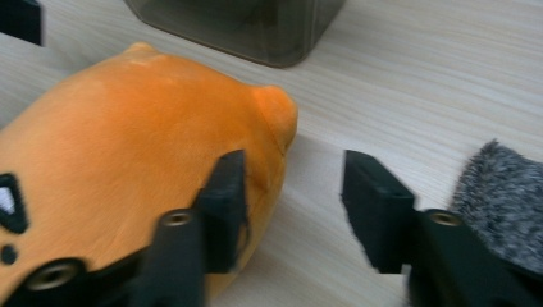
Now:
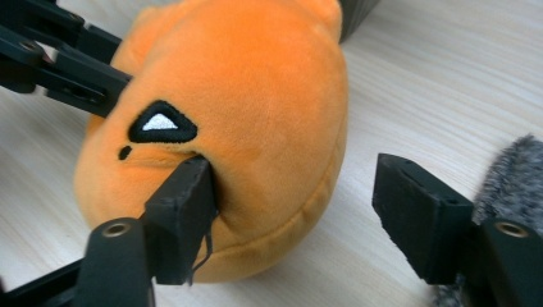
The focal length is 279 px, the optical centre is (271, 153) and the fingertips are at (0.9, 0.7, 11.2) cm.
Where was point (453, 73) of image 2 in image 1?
[416, 80]
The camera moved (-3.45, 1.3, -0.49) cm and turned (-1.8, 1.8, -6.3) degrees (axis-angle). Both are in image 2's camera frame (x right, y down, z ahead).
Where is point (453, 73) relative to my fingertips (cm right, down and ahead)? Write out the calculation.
Match in image 1: (416, 80)
Lens distortion: small
Without the rotation = (416, 80) rotated by (1.8, -1.8, 6.3) degrees = (414, 88)
Disparity in x = 414 - 453 = -39 px
Pixels from centre = 414 - 271 = 143 px
Depth = (focal length · move right - pixels from centre · move ahead) / disparity = (279 · (-3.45) - 143 · (-0.49)) / (-39) = (-962.55 - (-70.07)) / (-39) = -892.48 / (-39) = 22.9 cm
Right of the camera ≈ 15.2 cm
Down from the camera ≈ -6.6 cm
Offset = (right, down, depth) - fingertips = (15.2, -6.6, 22.9) - (0.9, 0.7, 11.2) = (14.3, -7.3, 11.7) cm
Would the fingertips close on that exact spot? no
